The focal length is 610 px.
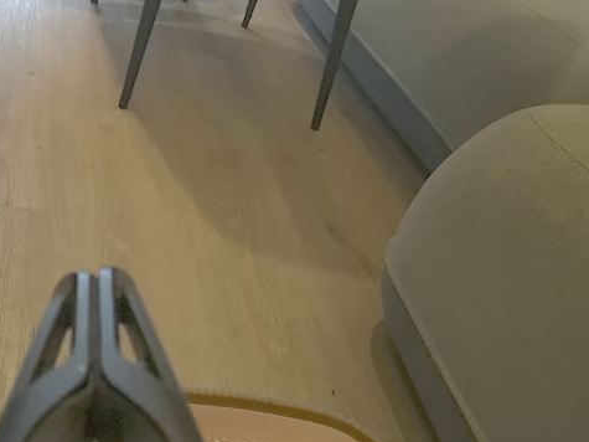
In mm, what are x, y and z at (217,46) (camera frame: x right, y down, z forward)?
(-171, -400, 1385)

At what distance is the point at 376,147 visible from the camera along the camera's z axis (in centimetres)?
125.6

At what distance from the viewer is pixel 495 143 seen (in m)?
0.67

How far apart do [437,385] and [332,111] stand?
754 mm

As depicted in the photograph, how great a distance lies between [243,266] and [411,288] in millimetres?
227

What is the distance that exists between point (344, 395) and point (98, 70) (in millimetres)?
760

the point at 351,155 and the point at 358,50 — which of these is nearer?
the point at 351,155

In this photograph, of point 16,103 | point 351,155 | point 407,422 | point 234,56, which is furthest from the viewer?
point 234,56

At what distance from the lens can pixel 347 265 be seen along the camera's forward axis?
3.062 ft

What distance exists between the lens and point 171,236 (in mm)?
836

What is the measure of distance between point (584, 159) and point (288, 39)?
1.06 metres

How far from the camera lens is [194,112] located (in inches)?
44.10

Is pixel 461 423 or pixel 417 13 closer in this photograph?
pixel 461 423

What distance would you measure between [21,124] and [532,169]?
0.71 meters

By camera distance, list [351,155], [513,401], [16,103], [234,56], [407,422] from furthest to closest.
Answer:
1. [234,56]
2. [351,155]
3. [16,103]
4. [407,422]
5. [513,401]

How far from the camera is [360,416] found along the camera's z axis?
72.3 cm

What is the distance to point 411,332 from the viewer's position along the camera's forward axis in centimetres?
72.8

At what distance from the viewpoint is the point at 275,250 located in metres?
0.90

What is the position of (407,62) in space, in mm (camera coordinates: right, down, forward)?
(201, -297, 1229)

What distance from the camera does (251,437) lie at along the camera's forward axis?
509mm

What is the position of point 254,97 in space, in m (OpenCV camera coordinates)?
(-0.080, -0.251, 1.248)

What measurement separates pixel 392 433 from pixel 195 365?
0.23 meters

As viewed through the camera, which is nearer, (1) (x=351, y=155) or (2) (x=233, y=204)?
(2) (x=233, y=204)
